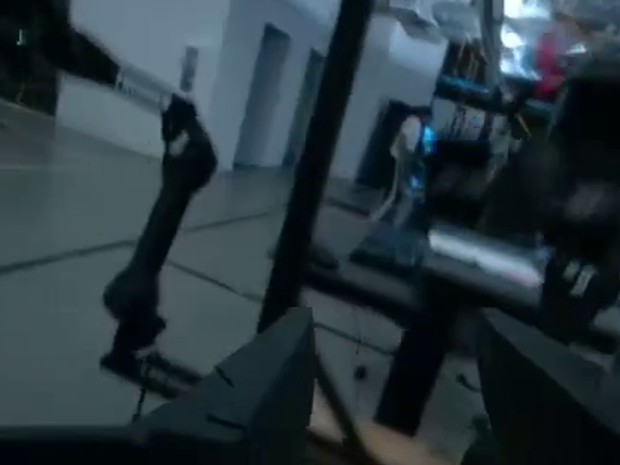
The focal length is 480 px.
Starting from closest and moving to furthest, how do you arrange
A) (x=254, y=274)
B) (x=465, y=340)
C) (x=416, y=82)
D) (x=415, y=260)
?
(x=465, y=340) → (x=415, y=260) → (x=254, y=274) → (x=416, y=82)

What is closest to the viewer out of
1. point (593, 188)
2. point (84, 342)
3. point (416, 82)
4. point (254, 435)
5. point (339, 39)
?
point (254, 435)

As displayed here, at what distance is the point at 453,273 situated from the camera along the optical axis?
3.258 feet

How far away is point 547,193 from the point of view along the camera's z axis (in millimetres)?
274

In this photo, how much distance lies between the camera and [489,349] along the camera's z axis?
0.09 meters

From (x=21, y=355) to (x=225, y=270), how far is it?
5.145ft

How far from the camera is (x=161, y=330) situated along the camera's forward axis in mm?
868

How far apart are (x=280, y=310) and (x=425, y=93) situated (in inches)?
188.50

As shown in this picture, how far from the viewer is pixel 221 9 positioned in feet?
17.12

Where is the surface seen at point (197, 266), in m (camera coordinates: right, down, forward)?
(-0.758, 0.229, 3.361)

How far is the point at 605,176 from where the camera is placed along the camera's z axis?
0.27m

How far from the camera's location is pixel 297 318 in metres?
0.10

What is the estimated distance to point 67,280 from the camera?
2564 millimetres

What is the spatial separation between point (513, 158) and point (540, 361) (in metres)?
0.24

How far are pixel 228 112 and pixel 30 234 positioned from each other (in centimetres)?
307.2

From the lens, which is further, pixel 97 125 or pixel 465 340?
pixel 97 125

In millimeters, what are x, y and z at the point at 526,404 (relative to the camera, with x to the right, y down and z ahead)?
(35, 28, 75)

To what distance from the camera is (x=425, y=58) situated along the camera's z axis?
5.00 metres

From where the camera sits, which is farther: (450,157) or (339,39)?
(339,39)

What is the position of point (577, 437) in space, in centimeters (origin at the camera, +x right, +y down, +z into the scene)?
(3.6, 2.7, 6.1)

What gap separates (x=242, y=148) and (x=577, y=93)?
5706 millimetres

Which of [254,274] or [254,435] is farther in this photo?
[254,274]

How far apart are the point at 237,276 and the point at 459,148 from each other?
3129 mm
